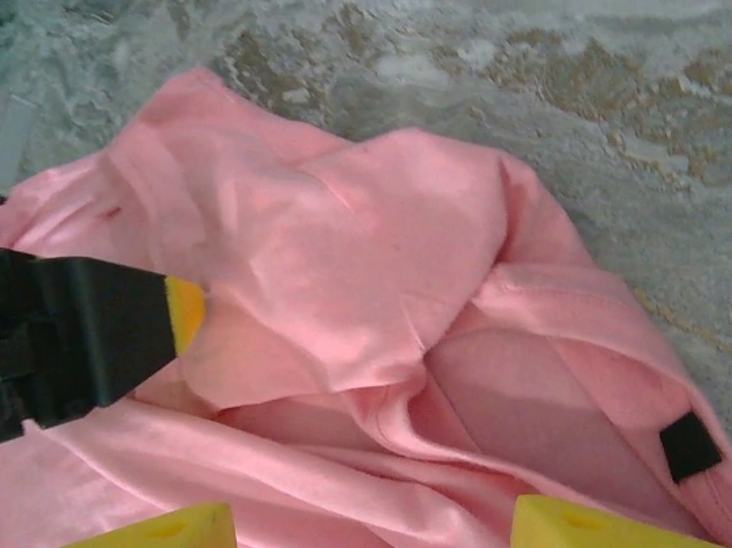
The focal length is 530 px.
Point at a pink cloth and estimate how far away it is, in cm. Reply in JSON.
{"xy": [415, 356], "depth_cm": 18.9}
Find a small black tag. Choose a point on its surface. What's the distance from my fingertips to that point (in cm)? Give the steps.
Where the fingertips would meet: at (373, 523), depth ≈ 9.3 cm
Small black tag: at (690, 450), depth ≈ 15.8 cm
Forward = object depth − fingertip depth = 15.8 − 9.3 = 6.5 cm
Right of the fingertips ≈ 9.6 cm
Down from the fingertips ≈ 0.3 cm
Distance = √(forward² + right² + down²) = √(6.5² + 9.6² + 0.3²) = 11.6 cm
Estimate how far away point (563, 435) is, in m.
0.19
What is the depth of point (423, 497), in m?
0.18
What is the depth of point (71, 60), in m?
0.37
